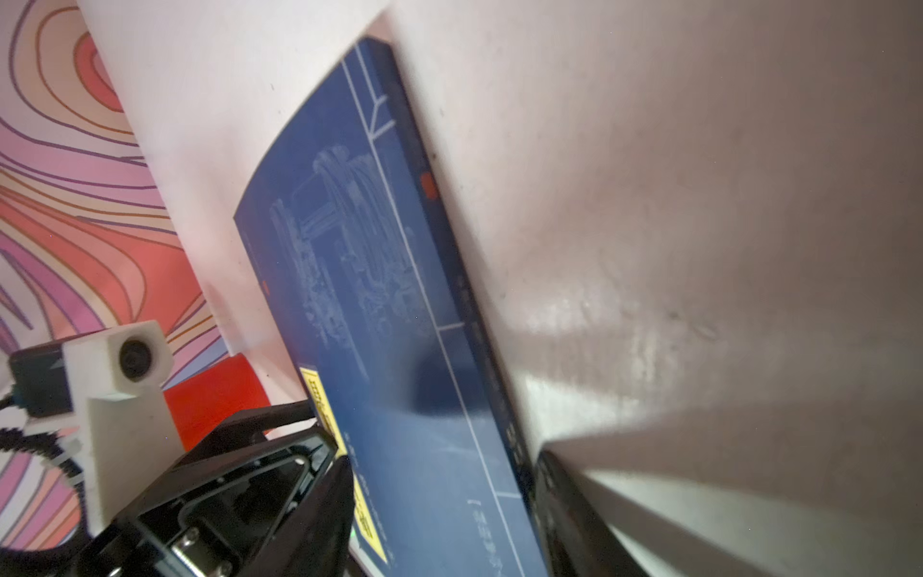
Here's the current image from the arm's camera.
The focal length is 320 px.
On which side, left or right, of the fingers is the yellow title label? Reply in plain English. Hmm, left.
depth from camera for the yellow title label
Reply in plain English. Somewhere near 168 mm.
